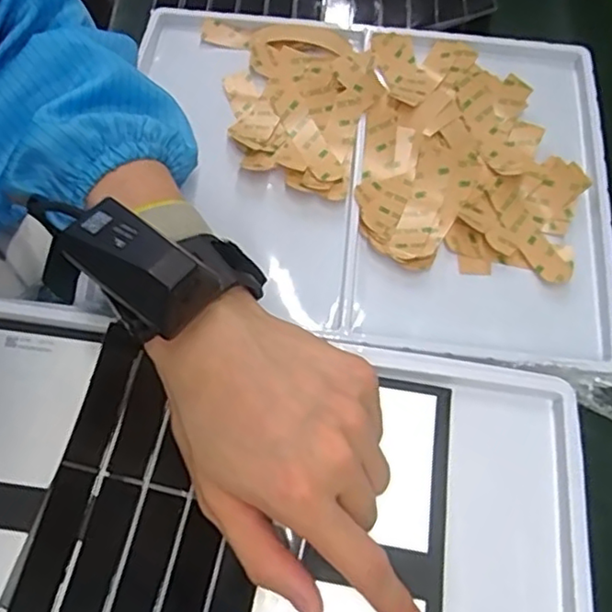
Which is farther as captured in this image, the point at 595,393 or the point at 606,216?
the point at 606,216

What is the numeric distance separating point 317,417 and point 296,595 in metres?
0.073

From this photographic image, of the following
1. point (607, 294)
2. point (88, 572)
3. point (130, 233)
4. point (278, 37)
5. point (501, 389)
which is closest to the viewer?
point (130, 233)

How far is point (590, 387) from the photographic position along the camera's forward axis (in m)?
0.362

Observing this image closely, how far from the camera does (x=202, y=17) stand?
1.435 feet

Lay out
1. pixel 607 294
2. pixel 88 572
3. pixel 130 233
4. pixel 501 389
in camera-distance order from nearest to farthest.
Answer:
pixel 130 233, pixel 88 572, pixel 501 389, pixel 607 294

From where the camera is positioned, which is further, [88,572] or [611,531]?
[611,531]

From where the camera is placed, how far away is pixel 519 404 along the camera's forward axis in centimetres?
33.6

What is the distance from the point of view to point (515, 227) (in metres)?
0.398

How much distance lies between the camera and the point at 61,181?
1.041 feet

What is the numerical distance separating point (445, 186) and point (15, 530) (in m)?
0.301

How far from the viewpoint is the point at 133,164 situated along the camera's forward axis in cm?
31.8

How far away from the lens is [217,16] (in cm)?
43.9

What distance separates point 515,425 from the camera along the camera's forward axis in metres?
0.337

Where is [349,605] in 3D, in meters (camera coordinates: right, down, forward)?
(0.019, 0.133, 0.301)

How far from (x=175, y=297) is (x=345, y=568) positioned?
13.1 centimetres

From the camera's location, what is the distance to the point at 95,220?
269 mm

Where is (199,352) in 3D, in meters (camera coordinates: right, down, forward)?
(-0.048, 0.020, 0.286)

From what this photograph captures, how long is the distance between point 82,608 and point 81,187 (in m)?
0.196

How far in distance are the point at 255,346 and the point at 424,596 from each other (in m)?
0.137

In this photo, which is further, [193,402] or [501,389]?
[501,389]

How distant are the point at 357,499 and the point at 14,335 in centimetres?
19.4

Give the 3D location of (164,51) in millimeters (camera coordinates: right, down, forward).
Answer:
(-106, -191, 453)
